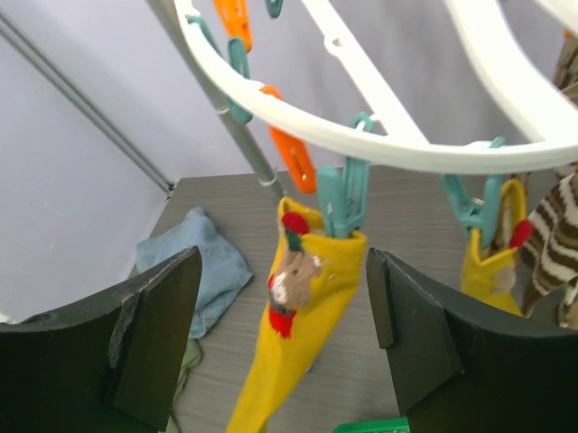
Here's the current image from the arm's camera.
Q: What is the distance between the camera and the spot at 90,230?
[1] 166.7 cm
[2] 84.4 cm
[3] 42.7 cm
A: [2] 84.4 cm
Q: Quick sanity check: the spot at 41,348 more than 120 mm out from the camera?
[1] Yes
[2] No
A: [2] No
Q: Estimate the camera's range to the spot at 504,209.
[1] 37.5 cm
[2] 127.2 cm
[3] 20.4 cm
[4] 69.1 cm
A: [3] 20.4 cm
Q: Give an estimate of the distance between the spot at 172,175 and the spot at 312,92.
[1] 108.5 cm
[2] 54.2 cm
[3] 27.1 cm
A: [2] 54.2 cm
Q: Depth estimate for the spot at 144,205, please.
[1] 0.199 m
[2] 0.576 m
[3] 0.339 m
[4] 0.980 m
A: [4] 0.980 m
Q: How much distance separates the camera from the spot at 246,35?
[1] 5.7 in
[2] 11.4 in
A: [2] 11.4 in
